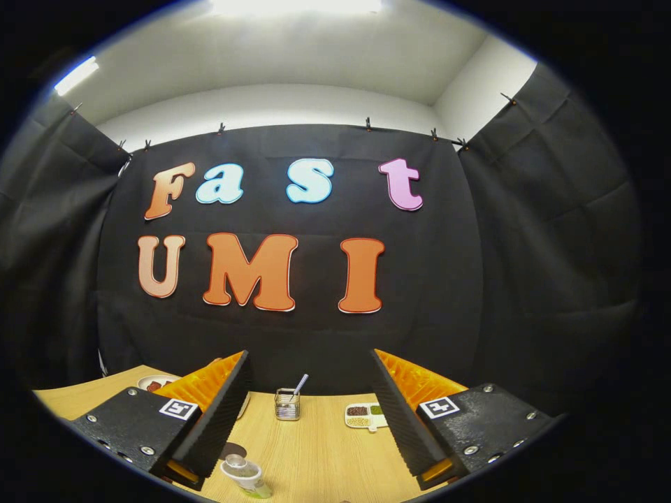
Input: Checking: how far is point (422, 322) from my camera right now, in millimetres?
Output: 786 millimetres.
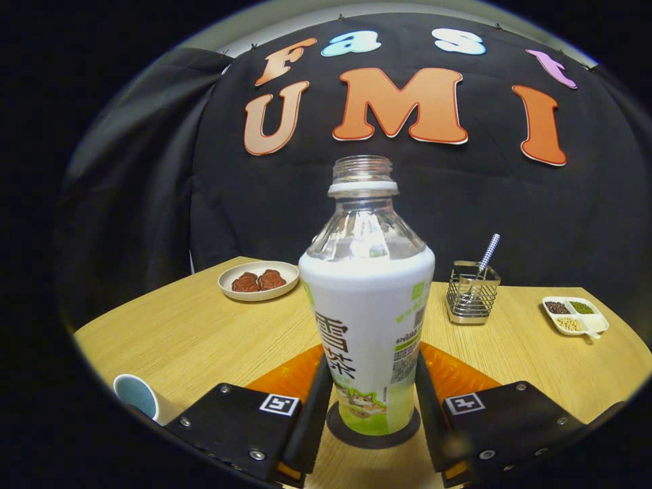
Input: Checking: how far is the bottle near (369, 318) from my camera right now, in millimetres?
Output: 77 millimetres.
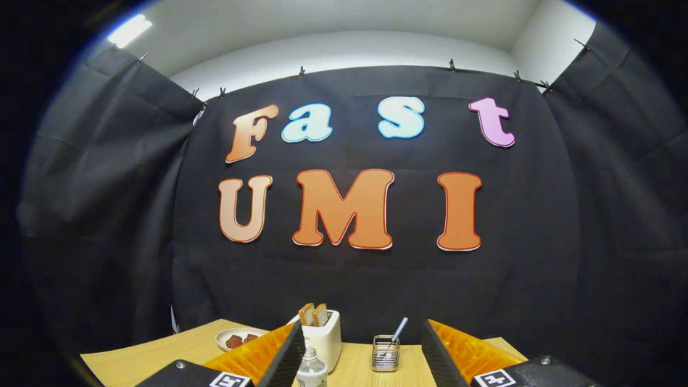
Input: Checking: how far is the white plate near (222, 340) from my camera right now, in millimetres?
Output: 586 millimetres.
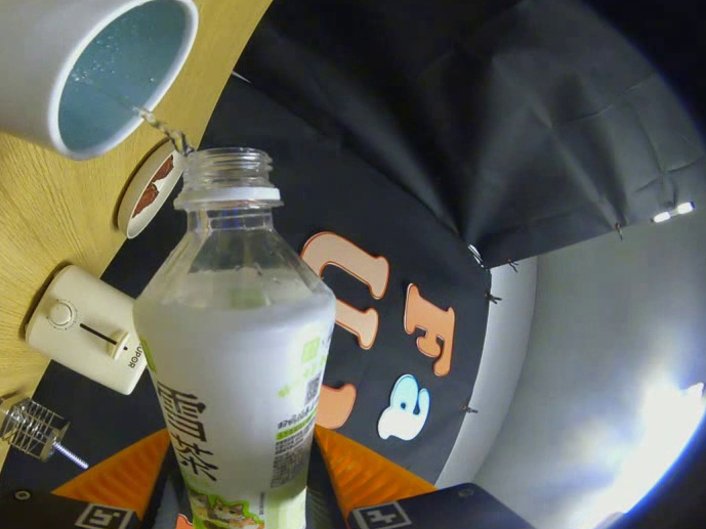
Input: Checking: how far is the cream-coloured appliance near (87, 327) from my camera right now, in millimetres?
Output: 287 millimetres.
